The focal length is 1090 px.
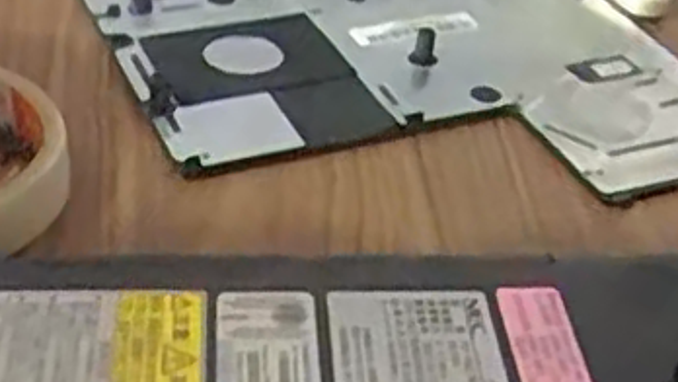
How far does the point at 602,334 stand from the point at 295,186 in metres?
0.13

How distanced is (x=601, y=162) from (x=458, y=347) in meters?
0.14

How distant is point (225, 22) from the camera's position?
17.38 inches

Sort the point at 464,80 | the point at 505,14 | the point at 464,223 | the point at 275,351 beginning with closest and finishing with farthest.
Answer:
1. the point at 275,351
2. the point at 464,223
3. the point at 464,80
4. the point at 505,14

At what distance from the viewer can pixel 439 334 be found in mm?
256

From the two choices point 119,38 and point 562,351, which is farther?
point 119,38

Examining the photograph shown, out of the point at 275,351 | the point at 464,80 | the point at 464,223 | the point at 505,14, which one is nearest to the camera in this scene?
the point at 275,351

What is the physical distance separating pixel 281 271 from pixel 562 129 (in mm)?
148

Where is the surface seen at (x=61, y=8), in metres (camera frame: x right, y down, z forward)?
(-0.112, -0.074, 0.440)

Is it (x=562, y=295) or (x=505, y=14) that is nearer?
(x=562, y=295)

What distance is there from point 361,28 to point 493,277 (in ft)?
0.63

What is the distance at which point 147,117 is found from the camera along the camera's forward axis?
37.9 cm

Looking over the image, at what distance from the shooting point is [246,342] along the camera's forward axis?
0.814 feet

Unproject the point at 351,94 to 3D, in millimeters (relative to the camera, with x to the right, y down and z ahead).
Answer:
(5, -36, 404)

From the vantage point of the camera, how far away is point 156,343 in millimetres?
248

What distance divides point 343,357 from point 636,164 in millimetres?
168

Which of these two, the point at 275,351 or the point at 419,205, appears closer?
the point at 275,351

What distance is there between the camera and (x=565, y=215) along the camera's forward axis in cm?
35.7

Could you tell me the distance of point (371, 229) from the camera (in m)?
0.35

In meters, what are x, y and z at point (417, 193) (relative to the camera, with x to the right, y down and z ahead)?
(0.027, 0.001, 0.367)

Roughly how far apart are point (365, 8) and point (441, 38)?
0.05 meters

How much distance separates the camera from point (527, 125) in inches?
15.45

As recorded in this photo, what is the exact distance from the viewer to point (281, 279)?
0.27m
